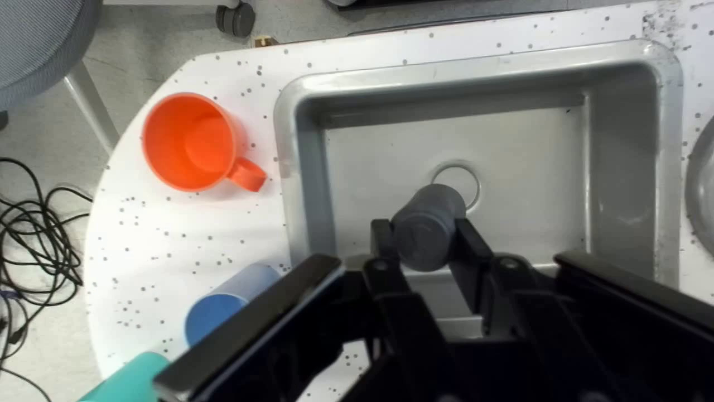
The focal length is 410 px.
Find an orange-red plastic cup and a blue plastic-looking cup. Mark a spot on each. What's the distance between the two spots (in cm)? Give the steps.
Orange-red plastic cup: at (194, 143), depth ~ 28.6 cm
Blue plastic-looking cup: at (221, 303), depth ~ 23.9 cm
Difference in the image plane ~ 10.6 cm
Depth difference = 28.6 - 23.9 = 4.7 cm
Total distance = sqrt(difference in the image plane**2 + depth difference**2) = sqrt(10.6**2 + 4.7**2) = 11.6 cm
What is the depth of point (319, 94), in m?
0.272
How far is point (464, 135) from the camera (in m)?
0.331
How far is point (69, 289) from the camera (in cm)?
96.6
